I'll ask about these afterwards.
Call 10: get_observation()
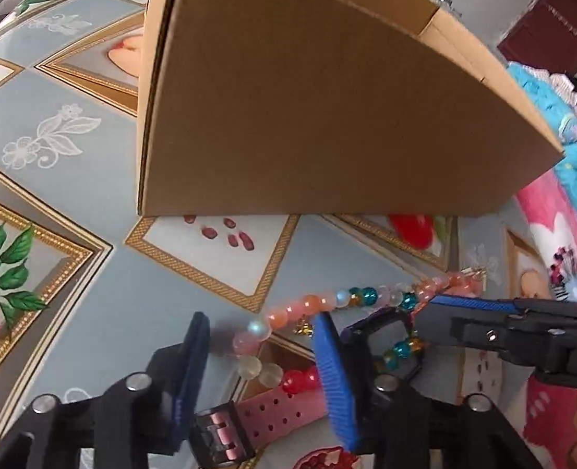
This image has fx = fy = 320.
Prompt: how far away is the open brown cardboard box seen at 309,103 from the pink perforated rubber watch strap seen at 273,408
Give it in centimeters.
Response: 11.2 centimeters.

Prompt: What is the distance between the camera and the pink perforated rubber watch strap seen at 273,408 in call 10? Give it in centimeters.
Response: 11.2 centimeters.

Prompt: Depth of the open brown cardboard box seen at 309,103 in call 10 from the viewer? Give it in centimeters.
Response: 9.6 centimeters.

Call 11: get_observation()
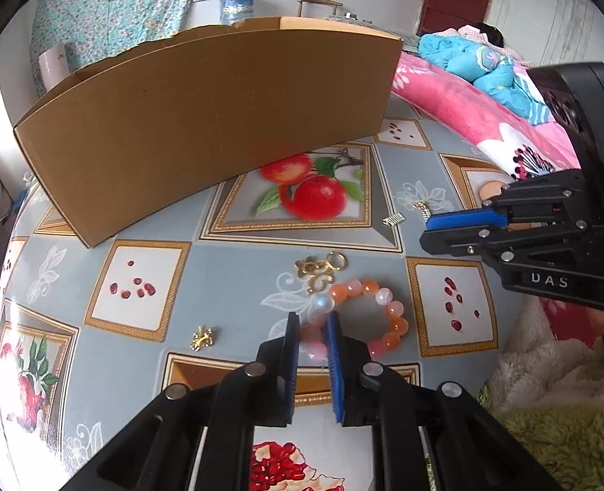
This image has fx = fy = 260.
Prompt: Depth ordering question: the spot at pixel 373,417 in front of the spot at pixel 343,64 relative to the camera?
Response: Yes.

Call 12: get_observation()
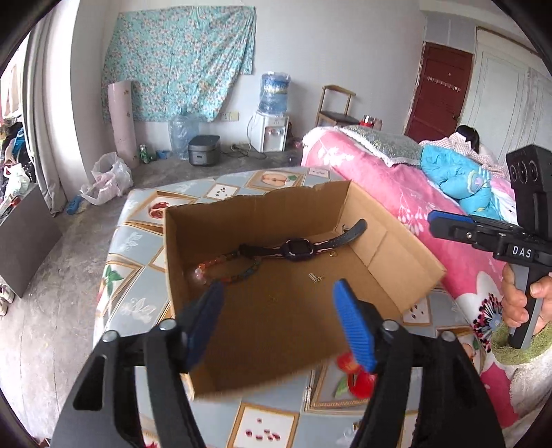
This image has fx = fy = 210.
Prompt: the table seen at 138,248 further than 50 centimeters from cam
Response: No.

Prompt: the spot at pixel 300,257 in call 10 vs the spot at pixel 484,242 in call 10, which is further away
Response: The spot at pixel 484,242 in call 10.

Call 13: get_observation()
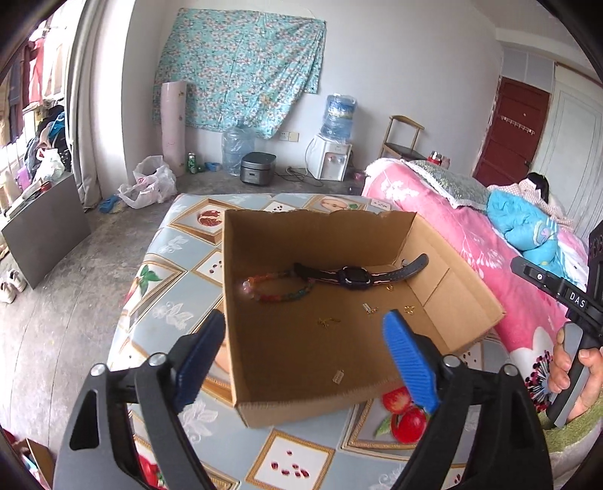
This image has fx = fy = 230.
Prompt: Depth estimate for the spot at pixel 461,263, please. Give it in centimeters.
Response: 25.9 centimeters.

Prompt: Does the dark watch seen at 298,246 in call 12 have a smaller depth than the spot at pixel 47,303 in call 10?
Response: No.

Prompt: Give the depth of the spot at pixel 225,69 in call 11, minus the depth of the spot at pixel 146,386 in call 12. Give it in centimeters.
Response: -4.6 centimeters.

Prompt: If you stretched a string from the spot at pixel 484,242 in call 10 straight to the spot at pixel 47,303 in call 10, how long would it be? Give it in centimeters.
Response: 32.1 centimeters.

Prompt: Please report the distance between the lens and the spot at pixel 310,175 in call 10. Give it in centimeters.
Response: 13.7 centimeters.

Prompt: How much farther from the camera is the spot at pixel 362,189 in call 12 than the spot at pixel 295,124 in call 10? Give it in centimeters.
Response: 21.5 centimeters.

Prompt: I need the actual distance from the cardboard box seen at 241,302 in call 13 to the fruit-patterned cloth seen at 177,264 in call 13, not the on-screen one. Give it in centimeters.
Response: 12.9 centimeters.

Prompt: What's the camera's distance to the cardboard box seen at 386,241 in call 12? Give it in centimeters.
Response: 29.0 centimeters.

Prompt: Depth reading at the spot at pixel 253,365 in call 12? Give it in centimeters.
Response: 21.5 centimeters.

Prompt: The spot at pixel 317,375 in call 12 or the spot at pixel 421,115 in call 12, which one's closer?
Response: The spot at pixel 317,375 in call 12.

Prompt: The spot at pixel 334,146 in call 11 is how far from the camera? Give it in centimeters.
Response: 22.6 centimeters.

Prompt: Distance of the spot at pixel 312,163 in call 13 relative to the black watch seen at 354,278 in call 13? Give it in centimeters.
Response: 179.4 centimeters.

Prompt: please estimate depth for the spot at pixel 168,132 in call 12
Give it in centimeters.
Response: 152.6 centimeters.

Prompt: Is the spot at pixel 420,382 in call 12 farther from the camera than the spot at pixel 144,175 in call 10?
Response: Yes.

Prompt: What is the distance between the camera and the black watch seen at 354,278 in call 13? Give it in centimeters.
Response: 34.1 centimeters.

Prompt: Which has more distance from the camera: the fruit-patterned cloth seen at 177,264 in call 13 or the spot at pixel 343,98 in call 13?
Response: The spot at pixel 343,98 in call 13.

